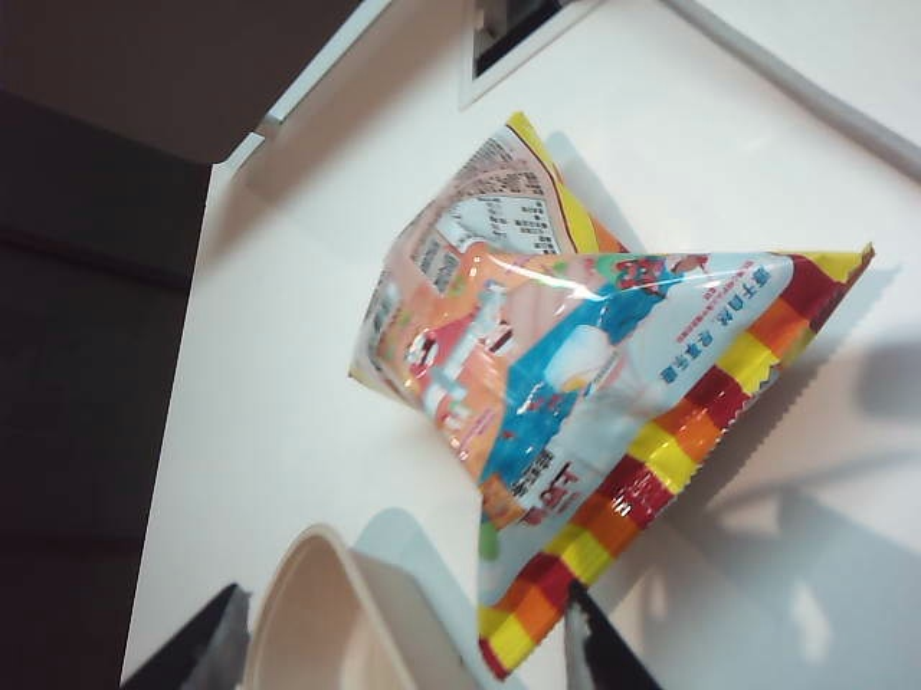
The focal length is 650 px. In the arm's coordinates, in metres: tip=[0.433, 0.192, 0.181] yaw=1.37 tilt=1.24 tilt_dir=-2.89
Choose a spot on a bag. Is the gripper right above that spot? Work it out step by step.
Bag: pixel (576, 388)
Going straight down, the gripper lands at: (849, 638)
Error right in the picture ~ -0.018 m
Error up in the picture ~ 0.054 m
Picture right, in the arm's axes = (cos(yaw), sin(yaw)) = (cos(1.37), sin(1.37)) = (0.199, 0.980)
Picture up, in the arm's axes = (-sin(yaw), cos(yaw)) = (-0.980, 0.199)
Move = error right * picture right + error up * picture up = -0.018 * (0.199, 0.980) + 0.054 * (-0.980, 0.199) = (-0.057, -0.007) m
Goal = tip + move = (0.433, 0.192) + (-0.057, -0.007) = (0.376, 0.185) m
Length of the move = sqrt((-0.057)**2 + (-0.007)**2) = 0.057 m
Lined up (within 0.02 m)? 0.057 >= 0.02, so no
